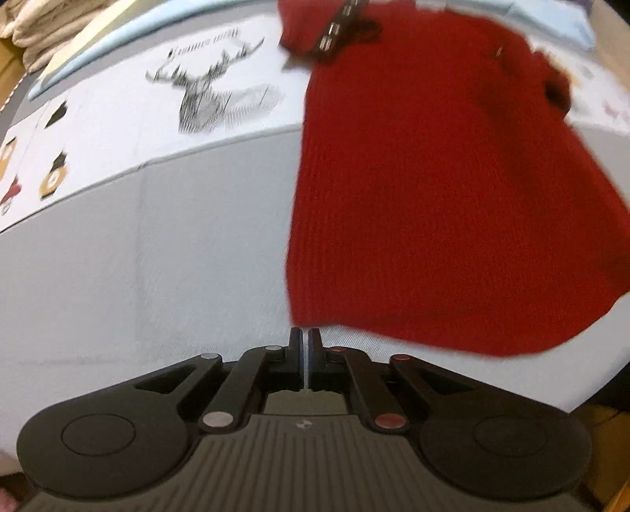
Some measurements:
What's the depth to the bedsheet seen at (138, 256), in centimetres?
23.7
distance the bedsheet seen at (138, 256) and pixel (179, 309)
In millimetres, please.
70
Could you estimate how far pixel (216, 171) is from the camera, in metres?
0.265
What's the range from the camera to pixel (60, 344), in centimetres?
20.6
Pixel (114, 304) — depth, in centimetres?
22.2
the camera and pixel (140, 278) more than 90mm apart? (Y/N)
Y.
